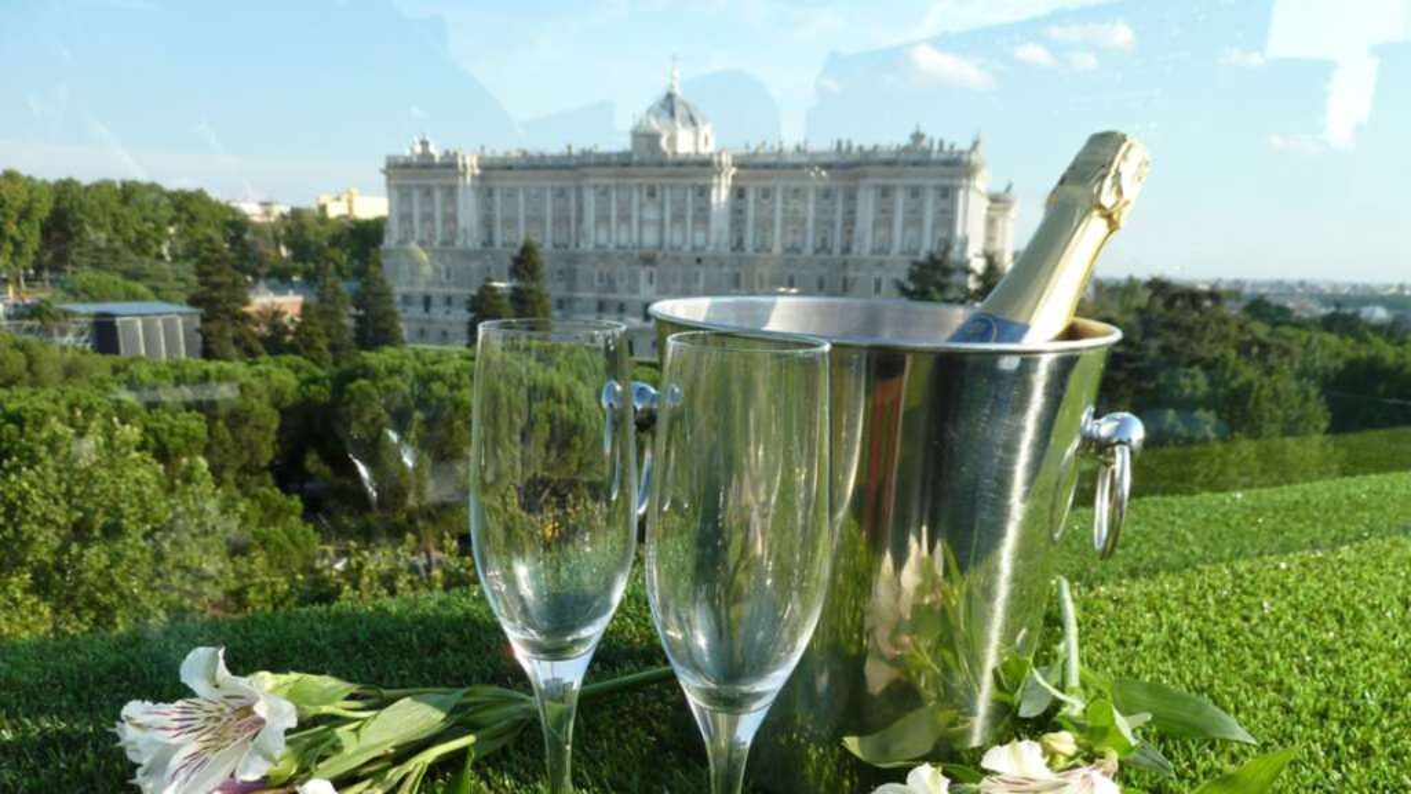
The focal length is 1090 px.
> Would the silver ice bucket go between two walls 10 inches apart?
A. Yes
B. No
A.
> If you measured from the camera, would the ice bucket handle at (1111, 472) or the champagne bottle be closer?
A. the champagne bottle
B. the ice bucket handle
B.
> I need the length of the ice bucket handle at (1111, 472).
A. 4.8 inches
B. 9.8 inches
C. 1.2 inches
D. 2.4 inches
D.
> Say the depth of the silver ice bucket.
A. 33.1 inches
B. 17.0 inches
B.
